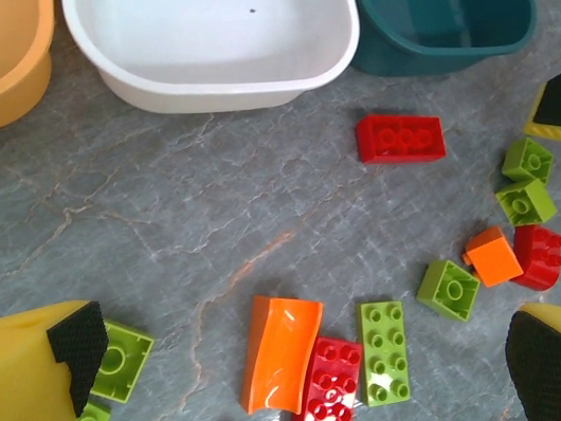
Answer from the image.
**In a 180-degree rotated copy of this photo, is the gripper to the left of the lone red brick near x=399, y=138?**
no

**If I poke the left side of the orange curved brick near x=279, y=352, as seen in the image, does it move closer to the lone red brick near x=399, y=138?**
yes

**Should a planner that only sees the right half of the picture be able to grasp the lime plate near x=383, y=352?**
yes

